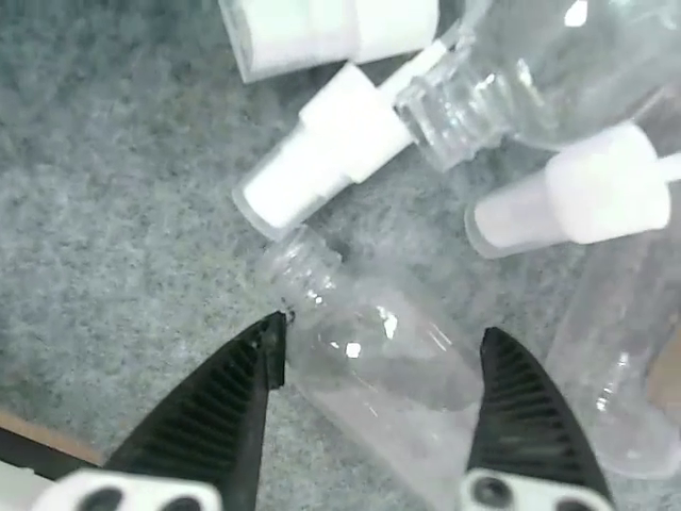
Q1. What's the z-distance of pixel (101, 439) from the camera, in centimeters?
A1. About 15 cm from the camera.

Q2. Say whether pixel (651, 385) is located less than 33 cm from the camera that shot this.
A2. Yes.

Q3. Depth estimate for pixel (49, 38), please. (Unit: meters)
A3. It's 0.11 m away.

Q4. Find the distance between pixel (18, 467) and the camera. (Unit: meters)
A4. 0.15 m or so.

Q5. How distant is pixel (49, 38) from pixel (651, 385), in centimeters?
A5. 20 cm or so.

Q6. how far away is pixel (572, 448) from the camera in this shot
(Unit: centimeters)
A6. I'd estimate 9 cm.

